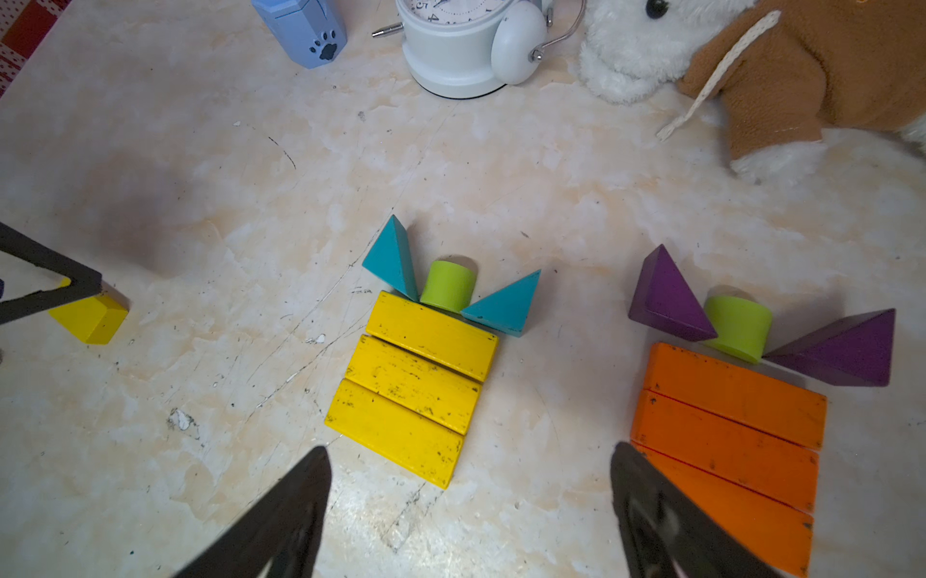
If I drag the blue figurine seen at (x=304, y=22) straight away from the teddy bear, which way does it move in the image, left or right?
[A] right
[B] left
B
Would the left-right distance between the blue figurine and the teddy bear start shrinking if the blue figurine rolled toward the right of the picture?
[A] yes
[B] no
A
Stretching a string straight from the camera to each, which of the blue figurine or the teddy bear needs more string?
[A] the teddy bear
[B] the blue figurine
B
